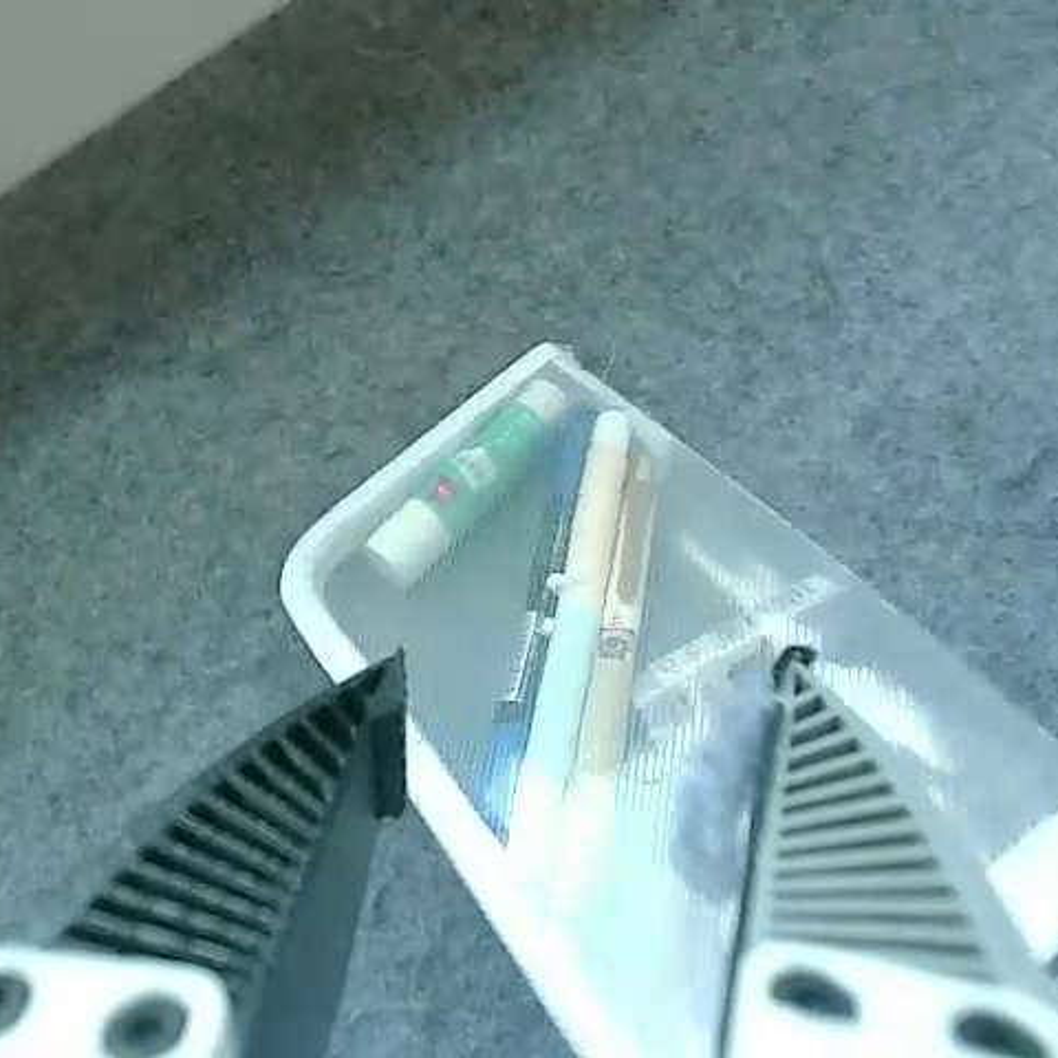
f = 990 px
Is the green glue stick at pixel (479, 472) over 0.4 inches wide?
yes
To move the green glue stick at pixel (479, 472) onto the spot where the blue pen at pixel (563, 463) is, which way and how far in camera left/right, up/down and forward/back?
right 1.1 inches / up 0.1 inches / forward 0.1 inches
